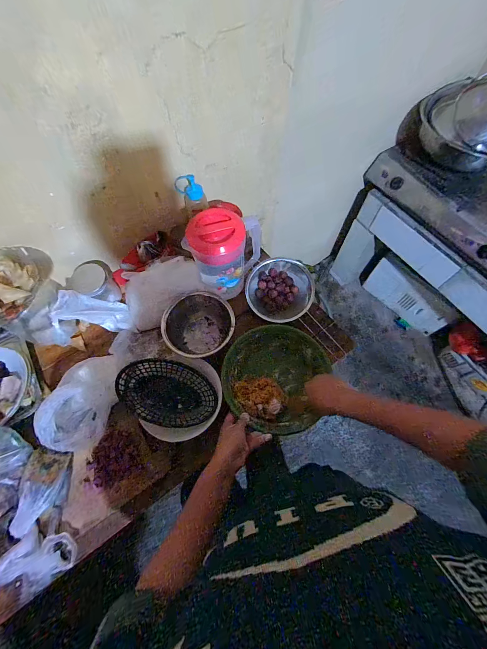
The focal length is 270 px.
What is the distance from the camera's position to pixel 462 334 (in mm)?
1356

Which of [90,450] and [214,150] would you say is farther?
[214,150]

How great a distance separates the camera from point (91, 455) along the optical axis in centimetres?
60.0

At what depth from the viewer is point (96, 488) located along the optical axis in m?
0.577

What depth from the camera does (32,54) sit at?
1.381 feet

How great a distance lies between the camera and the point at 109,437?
0.606 m

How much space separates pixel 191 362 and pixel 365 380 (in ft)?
3.787

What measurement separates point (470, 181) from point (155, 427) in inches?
50.87

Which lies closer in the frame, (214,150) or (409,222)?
(214,150)

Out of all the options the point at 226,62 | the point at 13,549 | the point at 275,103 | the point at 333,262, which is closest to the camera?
the point at 13,549

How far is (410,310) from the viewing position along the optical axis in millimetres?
1548

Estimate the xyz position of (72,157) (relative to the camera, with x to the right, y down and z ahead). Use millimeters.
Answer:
(-348, -340, 548)

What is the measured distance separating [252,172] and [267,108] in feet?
0.565

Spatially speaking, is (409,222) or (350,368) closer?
(409,222)

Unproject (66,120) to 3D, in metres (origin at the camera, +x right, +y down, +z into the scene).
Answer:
(-0.328, -0.379, 0.501)

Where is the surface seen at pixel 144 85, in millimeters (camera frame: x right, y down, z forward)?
(-192, -463, 523)

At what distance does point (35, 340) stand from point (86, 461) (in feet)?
1.170

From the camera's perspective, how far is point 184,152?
662 mm

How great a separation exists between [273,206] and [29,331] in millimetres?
888

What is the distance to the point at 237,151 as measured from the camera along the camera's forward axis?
0.759m

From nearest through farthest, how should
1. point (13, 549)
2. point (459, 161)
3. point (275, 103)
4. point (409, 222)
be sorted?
point (13, 549)
point (275, 103)
point (459, 161)
point (409, 222)

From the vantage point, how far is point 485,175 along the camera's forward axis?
0.916 meters

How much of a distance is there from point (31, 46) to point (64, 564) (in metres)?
0.882
